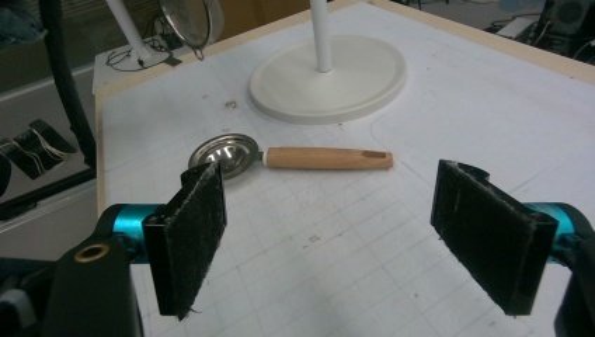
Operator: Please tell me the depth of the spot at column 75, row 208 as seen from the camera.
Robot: Maybe 1268 mm.
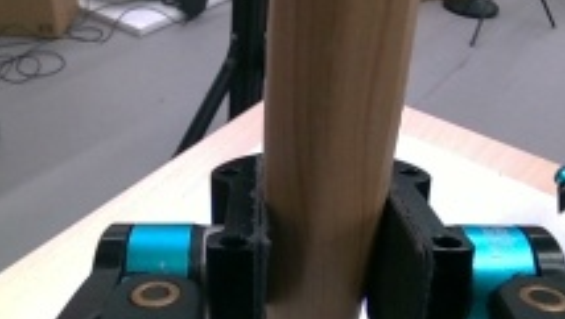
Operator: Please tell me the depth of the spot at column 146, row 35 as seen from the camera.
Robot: Maybe 2412 mm.
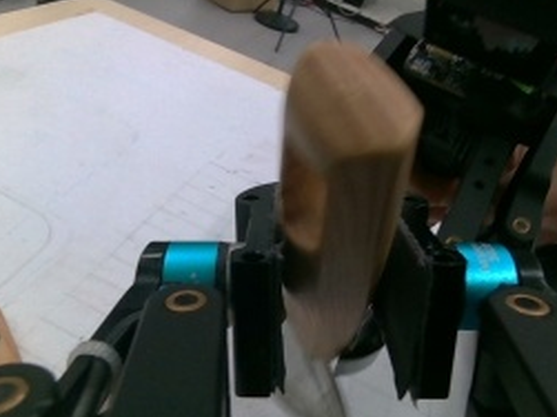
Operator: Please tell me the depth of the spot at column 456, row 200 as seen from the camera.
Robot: Maybe 152 mm.
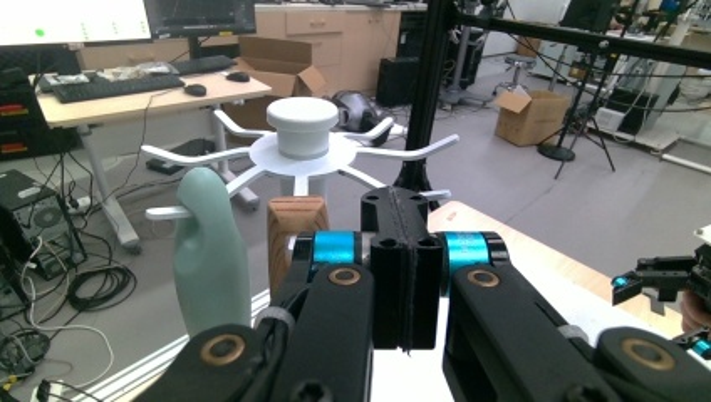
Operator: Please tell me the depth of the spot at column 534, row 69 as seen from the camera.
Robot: Maybe 4732 mm.
